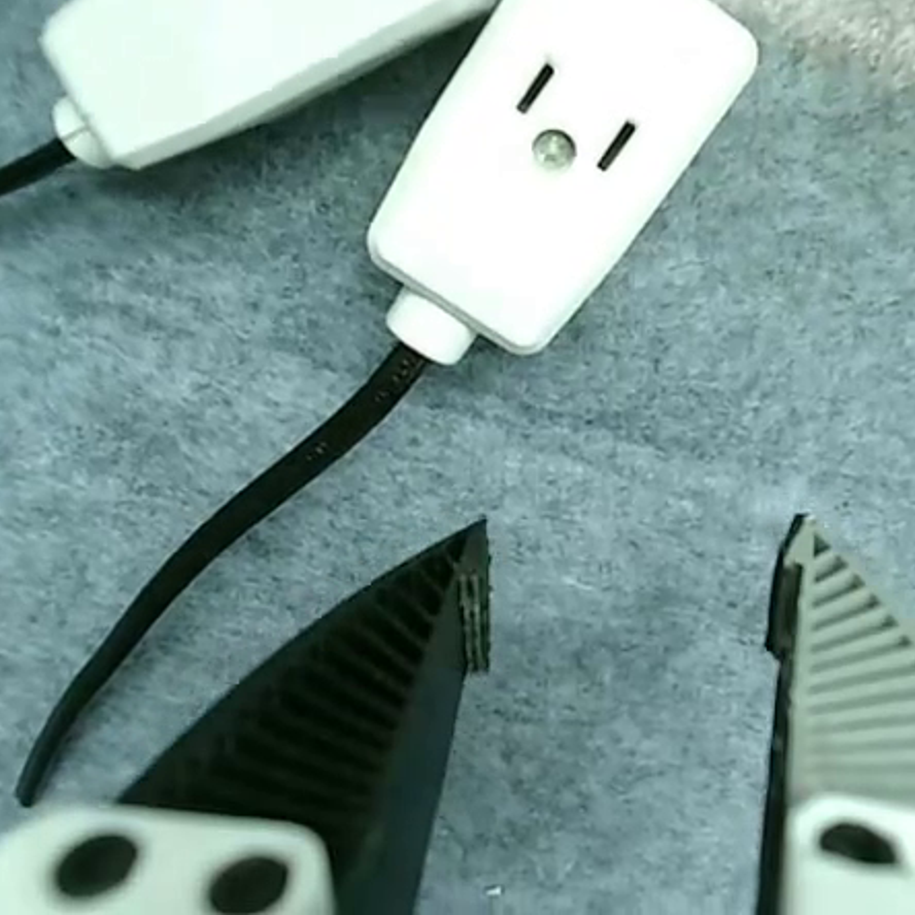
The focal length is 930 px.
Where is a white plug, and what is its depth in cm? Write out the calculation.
Location: (602, 71)
Edges: (446, 91), (640, 227)
Apparent span = √((640 − 446)² + (227 − 91)²) = 237 px
Physical span ≈ 3.0 cm
Distance from the camera = focal length × physical span / apparent span = 930 × 3.0 / 237 = 11.8 cm
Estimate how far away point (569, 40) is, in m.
0.115
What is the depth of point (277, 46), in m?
0.115
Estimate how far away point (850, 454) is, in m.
0.155
